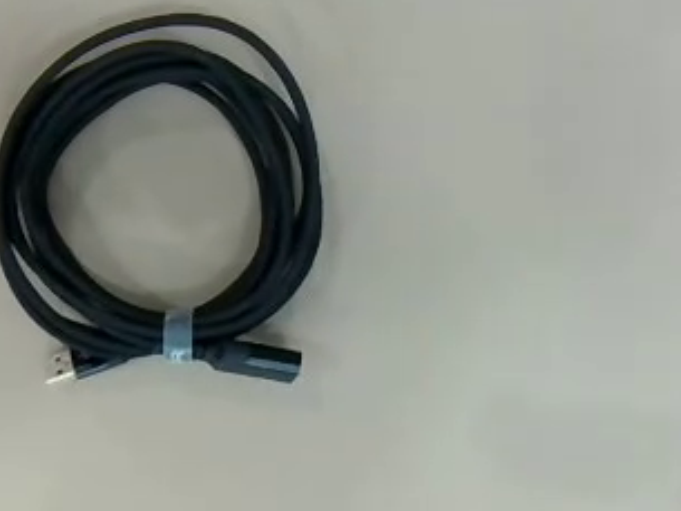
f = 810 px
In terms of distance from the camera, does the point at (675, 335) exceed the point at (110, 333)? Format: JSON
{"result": true}
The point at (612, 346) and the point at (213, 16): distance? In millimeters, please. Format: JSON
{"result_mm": 212}
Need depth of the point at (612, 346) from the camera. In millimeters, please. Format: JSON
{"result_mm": 336}
